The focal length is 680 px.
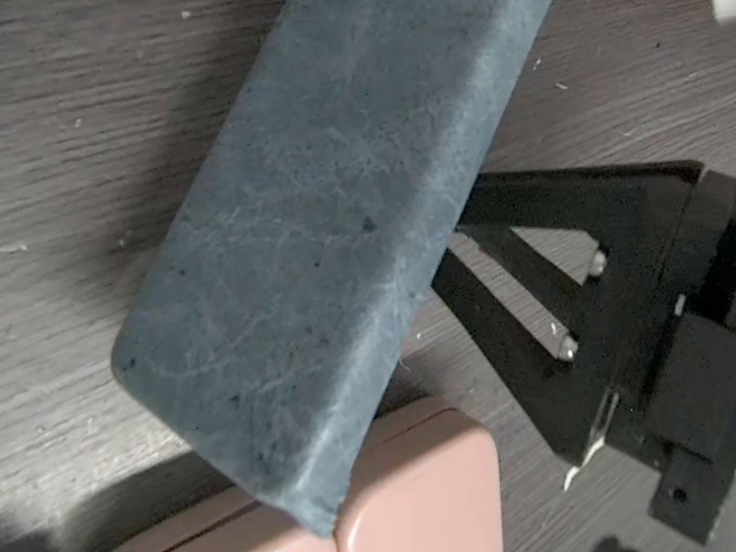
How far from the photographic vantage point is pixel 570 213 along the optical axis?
0.18 meters

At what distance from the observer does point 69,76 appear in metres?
0.17

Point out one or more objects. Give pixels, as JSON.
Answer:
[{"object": "glasses case", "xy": [363, 151]}]

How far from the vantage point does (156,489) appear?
204 millimetres

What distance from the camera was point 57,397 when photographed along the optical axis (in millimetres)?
180

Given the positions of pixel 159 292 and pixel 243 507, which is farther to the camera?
pixel 243 507

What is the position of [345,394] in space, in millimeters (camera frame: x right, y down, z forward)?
(-4, 20, 129)

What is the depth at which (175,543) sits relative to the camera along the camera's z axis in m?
0.20

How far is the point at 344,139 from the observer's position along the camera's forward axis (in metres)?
0.14

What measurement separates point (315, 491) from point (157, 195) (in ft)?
0.30

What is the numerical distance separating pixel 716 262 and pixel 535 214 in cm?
4.5

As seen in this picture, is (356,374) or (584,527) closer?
(356,374)

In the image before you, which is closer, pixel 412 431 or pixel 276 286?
pixel 276 286

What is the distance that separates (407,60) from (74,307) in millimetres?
105

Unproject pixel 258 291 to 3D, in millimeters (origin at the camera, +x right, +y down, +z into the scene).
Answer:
(-23, 3, 140)

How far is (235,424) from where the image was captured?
0.439 ft

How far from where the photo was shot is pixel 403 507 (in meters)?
0.22
